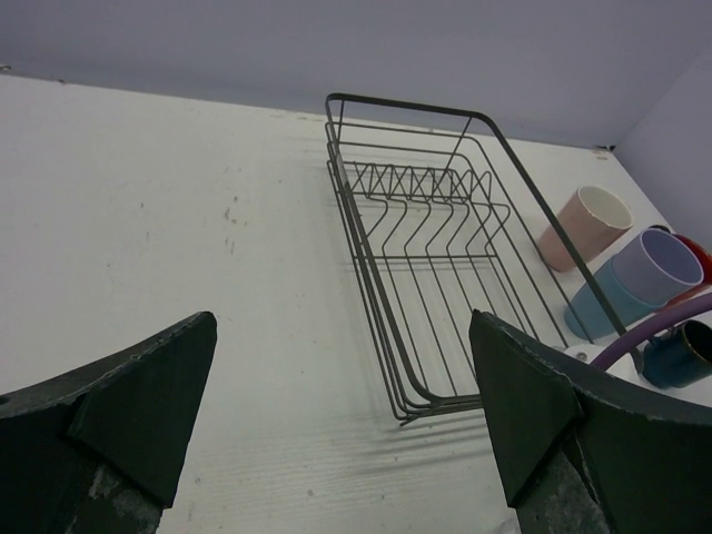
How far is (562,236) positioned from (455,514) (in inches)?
12.71

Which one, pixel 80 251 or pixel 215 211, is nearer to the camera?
pixel 80 251

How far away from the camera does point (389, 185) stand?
642 mm

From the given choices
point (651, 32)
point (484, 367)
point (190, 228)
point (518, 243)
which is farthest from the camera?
point (651, 32)

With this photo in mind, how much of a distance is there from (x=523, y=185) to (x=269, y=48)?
1.539 ft

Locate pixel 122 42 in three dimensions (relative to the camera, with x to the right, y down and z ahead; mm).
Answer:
(-334, -317, 597)

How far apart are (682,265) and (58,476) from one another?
594mm

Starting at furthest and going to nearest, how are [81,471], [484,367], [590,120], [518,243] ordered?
[590,120] → [518,243] → [484,367] → [81,471]

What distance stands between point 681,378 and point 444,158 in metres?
0.458

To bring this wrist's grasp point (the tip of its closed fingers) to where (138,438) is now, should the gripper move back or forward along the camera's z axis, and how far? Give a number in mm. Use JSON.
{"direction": "back", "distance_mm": 43}

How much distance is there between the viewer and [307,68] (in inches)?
27.00

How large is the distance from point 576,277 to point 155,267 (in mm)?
564

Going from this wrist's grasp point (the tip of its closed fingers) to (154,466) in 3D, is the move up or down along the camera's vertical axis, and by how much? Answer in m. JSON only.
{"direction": "down", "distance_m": 0.027}

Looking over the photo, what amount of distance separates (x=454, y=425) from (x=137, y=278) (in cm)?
35.7

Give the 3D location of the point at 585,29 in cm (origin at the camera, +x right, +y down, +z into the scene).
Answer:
(38.0, -41.2, 73.2)

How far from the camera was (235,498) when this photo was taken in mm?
349

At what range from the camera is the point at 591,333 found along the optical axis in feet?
1.823

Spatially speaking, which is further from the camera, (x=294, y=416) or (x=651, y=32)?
(x=651, y=32)

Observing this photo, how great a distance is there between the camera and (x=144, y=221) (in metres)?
0.487

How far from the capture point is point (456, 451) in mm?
425

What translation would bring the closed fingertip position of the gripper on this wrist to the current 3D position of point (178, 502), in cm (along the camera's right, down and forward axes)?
(-13.7, 15.8, 18.9)

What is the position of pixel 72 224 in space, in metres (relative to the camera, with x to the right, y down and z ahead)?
(-0.310, -0.050, 0.459)

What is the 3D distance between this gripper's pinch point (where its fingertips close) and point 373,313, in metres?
0.324

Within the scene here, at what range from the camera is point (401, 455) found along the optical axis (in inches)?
16.06

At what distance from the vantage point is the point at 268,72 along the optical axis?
2.222ft

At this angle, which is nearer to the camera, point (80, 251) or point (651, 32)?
point (80, 251)

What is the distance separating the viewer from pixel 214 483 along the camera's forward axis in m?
0.352
